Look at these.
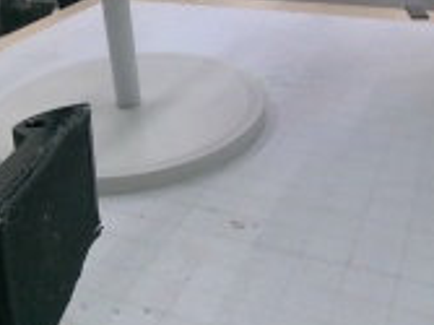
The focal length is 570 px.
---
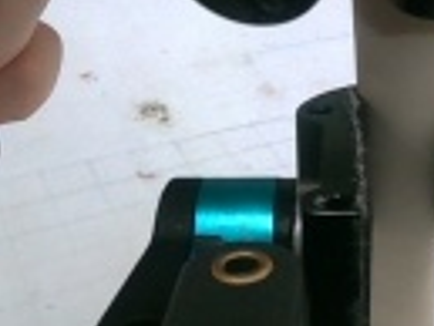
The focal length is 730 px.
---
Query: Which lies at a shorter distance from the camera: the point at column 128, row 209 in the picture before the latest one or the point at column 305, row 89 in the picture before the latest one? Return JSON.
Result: {"answer": "point at column 128, row 209 in the picture before the latest one"}
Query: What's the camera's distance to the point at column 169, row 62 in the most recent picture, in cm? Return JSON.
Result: {"answer_cm": 47.1}
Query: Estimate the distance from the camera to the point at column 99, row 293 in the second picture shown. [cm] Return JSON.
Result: {"answer_cm": 32.9}
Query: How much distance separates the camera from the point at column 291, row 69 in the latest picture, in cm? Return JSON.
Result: {"answer_cm": 47.6}
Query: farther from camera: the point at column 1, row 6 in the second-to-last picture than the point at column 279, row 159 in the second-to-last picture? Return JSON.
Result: {"answer": true}
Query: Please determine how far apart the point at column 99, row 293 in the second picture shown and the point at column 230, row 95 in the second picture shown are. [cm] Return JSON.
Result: {"answer_cm": 16.4}
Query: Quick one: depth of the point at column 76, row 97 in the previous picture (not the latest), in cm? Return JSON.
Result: {"answer_cm": 44.0}
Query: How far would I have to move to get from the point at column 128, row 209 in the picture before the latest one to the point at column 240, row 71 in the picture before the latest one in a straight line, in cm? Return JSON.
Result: {"answer_cm": 18.3}
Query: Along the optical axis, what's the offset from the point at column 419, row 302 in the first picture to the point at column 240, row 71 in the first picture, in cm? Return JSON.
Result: {"answer_cm": 20.8}
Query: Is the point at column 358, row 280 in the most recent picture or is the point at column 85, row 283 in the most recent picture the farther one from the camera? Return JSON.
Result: {"answer": "point at column 85, row 283 in the most recent picture"}
